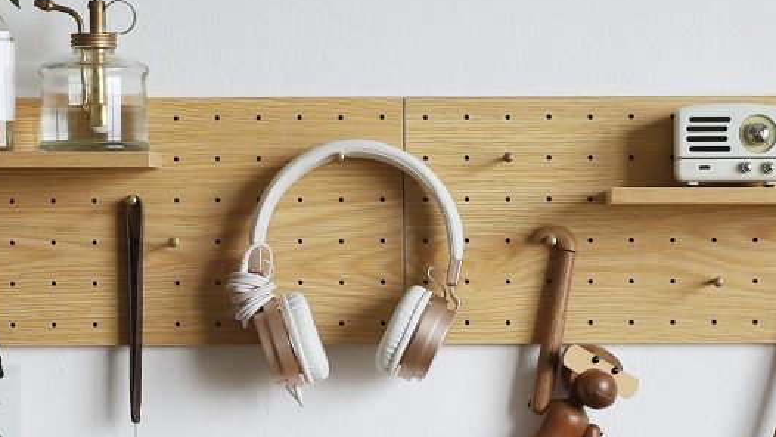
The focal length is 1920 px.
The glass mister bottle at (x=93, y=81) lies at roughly 1.4 metres from the camera.
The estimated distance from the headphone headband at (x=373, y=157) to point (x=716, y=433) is 0.4 metres.
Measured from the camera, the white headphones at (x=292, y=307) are 1.4 metres away.
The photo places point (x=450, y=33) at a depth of 1.5 metres.
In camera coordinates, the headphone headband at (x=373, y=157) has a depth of 1.5 metres.
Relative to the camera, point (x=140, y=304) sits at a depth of 1.5 metres.
